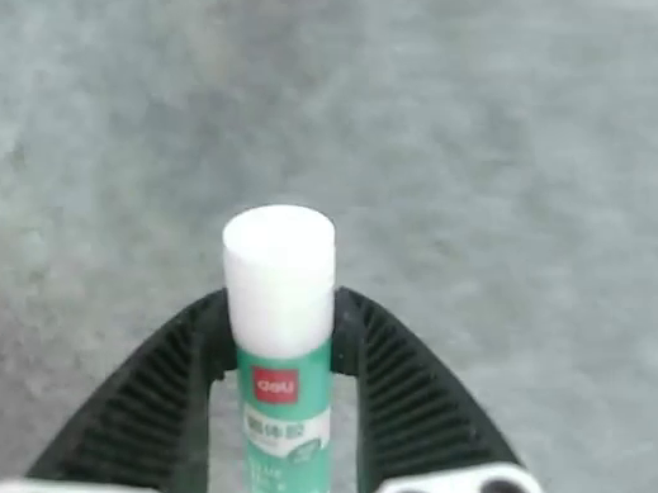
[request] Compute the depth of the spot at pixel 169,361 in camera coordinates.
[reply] approx. 110 millimetres
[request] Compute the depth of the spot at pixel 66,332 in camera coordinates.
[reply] approx. 193 millimetres
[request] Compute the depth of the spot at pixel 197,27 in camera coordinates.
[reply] approx. 160 millimetres
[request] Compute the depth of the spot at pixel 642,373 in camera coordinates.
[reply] approx. 205 millimetres
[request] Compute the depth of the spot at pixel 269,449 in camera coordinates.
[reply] approx. 132 millimetres
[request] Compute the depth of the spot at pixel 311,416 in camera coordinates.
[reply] approx. 130 millimetres
